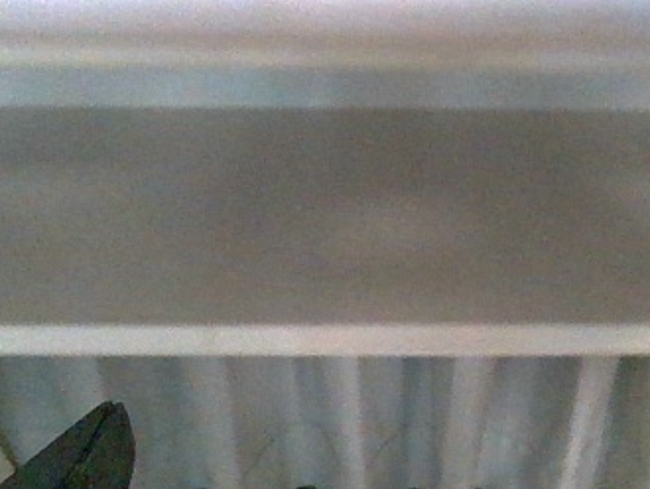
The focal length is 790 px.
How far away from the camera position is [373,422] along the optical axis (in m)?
0.812

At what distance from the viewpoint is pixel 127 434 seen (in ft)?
0.331

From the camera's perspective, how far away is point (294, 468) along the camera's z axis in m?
0.779

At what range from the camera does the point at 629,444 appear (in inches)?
30.68

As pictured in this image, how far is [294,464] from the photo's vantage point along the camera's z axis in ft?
2.564
